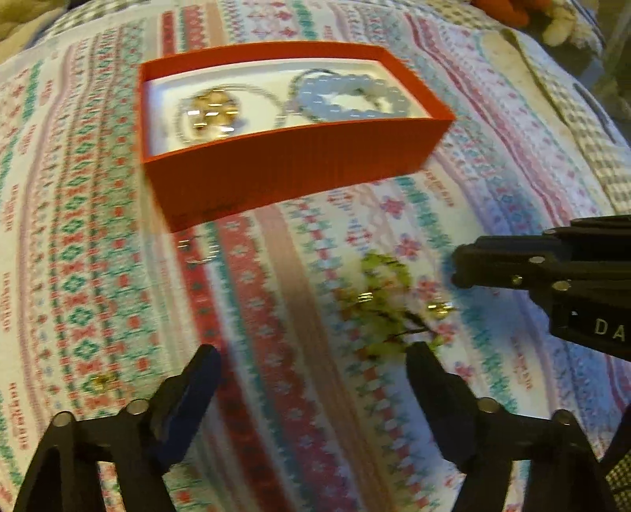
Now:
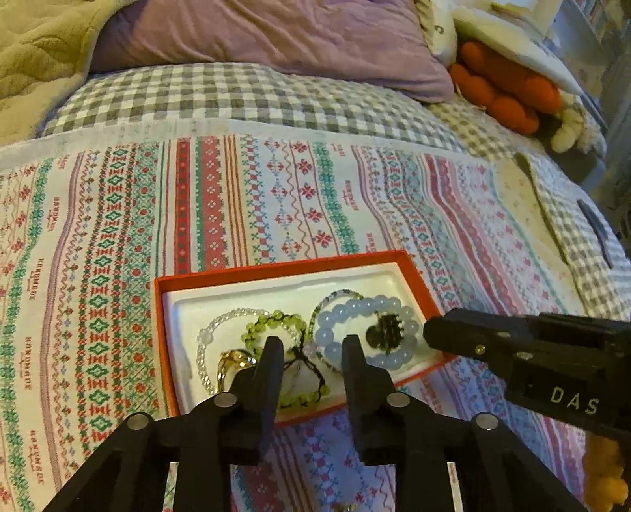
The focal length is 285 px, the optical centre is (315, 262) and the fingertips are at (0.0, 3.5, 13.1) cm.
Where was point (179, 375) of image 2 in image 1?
[153, 133]
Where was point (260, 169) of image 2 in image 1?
[241, 18]
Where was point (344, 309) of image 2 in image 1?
[326, 79]
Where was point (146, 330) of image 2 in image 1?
[130, 139]
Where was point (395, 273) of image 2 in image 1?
[378, 67]
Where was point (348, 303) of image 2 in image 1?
[329, 76]
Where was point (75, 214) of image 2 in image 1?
[67, 86]
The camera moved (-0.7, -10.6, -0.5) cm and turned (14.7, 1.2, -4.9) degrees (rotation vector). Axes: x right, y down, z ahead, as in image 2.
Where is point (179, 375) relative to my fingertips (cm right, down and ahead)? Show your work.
Match in image 1: (153, 133)
Lens distortion: too large to triangulate
Depth by eye ≈ 13.9 cm
Right of the camera ≈ -7.7 cm
Down from the camera ≈ 6.4 cm
From the fingertips = (right, down, depth) − fingertips = (-7.7, 6.4, 13.9) − (0.0, 3.5, 13.1) = (-7.7, 2.9, 0.8) cm
Would closing now pinch that exact spot? no
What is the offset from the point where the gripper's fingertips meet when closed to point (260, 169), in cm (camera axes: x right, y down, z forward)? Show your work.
Match in image 1: (241, 18)
Lens distortion: too large to triangulate
Depth by eye ≈ 26.8 cm
Right of the camera ≈ -5.4 cm
Down from the camera ≈ -9.2 cm
From the fingertips = (right, down, depth) − fingertips = (-5.4, -9.2, 26.8) − (0.0, 3.5, 13.1) = (-5.4, -12.7, 13.7) cm
Would closing now pinch that exact spot? no
